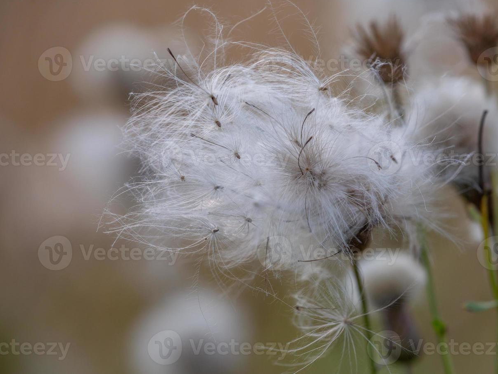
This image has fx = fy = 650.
[request] How about the blurred white seed head @ 461,128, does it exceed 0.009 metres across? (yes/no)
[reply] Yes.
[request] Let me check the distance from the blurred white seed head @ 461,128 to the dried brown flower head @ 383,49. [m] No need to be exact.
[reply] 0.02
